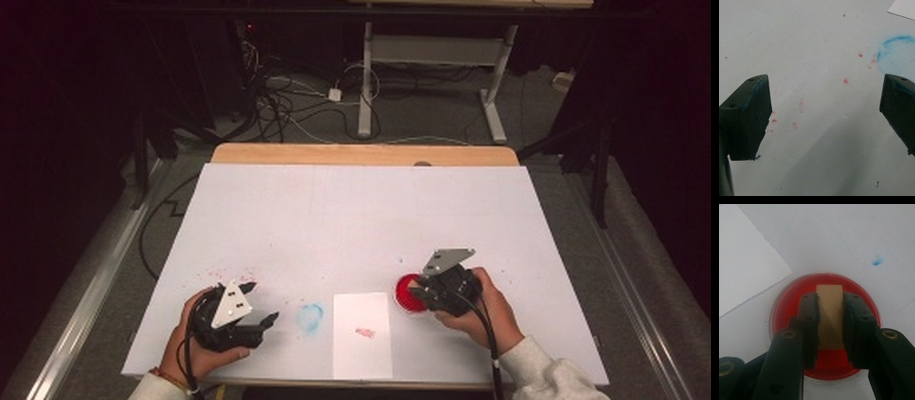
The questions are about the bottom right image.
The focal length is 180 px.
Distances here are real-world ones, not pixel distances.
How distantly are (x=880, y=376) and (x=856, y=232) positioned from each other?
0.144 metres

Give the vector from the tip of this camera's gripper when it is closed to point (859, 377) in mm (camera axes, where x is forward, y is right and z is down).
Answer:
(14, 23, 47)

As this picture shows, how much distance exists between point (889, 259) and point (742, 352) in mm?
148

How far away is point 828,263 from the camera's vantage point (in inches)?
6.20

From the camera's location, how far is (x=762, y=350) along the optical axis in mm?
125

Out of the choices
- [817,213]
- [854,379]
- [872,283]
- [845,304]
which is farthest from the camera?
[817,213]

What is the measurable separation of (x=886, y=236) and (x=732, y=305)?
15.5cm

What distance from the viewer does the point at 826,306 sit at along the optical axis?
0.098 m

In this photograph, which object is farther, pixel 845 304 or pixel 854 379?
pixel 854 379

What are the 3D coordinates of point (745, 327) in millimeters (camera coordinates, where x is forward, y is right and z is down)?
(130, -52, 19)

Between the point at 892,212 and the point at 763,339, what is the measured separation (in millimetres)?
182

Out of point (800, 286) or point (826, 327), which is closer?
point (826, 327)

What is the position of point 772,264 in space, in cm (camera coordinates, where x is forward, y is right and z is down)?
(15.0, -3.8, -3.2)

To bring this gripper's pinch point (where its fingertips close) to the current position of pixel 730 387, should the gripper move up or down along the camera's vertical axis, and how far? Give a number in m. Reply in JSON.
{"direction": "down", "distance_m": 0.019}

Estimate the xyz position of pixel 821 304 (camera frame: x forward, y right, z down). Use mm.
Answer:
(98, 2, 2)

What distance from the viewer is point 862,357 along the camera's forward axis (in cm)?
7.8

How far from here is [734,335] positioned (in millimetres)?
127

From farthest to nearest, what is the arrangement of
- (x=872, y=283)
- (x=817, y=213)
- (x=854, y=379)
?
(x=817, y=213) > (x=872, y=283) > (x=854, y=379)

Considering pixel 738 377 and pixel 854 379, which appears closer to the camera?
pixel 738 377

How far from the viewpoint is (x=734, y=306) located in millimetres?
134

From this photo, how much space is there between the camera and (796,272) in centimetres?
15.0

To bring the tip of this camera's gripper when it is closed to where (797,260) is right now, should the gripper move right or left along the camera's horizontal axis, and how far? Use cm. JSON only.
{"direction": "left", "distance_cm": 2.4}

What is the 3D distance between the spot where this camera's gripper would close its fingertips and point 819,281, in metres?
0.032

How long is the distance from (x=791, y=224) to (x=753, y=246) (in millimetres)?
42

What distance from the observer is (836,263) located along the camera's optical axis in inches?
6.24

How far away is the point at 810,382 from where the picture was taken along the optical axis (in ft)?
0.398
